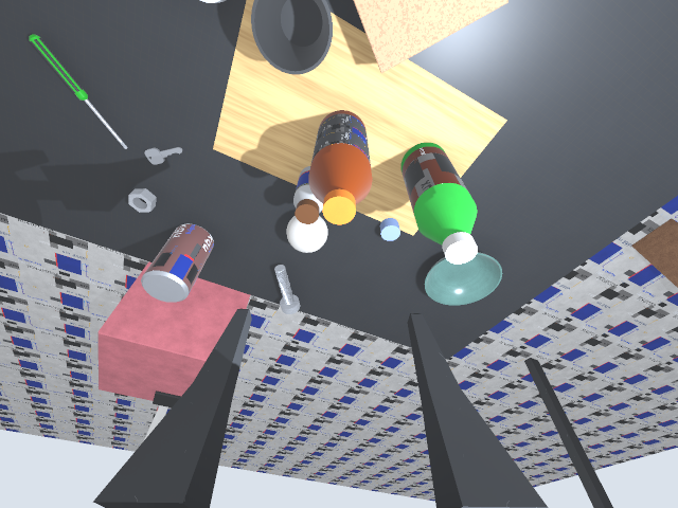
Operator: Is the cup seen at 292,33 at less than 800 mm from the camera? (yes/no)
Robot: yes
Operator: how far away is the cylinder seen at 390,229 from the camera in this shot
Answer in millimetres. Leave out the unit.
Robot: 495
Operator: How far is the point at 244,387 from me, looking through this camera? Answer in millimetres. Leave out the unit.
Robot: 2472
Operator: At what distance from the camera does the key seen at 160,155 appear? Answer in millimetres. Leave out the unit.
Robot: 442
Operator: What's the distance from my viewpoint to the ball seen at 306,235? Answer in millimetres. Leave out the unit.
Robot: 458
Operator: Please tell me whether the bottle seen at 340,166 or the can seen at 178,264 is farther from the camera.
Robot: can
Operator: What is the true 3D distance from the cylinder seen at 390,229 to the cup seen at 292,33? Answer in millimetres. Leave out the unit.
Robot: 287
Operator: What's the spatial distance between the key seen at 160,155 and the point at 189,87? Answer in millimetres. Leave out the unit.
Robot: 110
